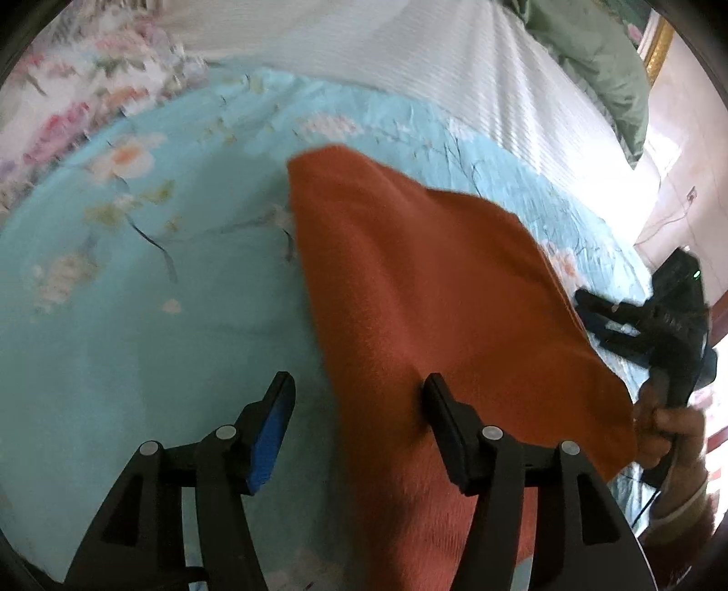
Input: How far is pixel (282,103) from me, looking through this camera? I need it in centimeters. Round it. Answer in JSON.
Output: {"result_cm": 28}
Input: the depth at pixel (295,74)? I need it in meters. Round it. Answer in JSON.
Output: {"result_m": 0.32}
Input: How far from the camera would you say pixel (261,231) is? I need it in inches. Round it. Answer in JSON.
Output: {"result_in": 7}
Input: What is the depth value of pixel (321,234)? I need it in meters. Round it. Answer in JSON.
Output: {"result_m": 0.15}
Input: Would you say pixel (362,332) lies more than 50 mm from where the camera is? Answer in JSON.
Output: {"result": true}
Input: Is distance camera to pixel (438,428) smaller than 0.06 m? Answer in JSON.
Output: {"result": false}
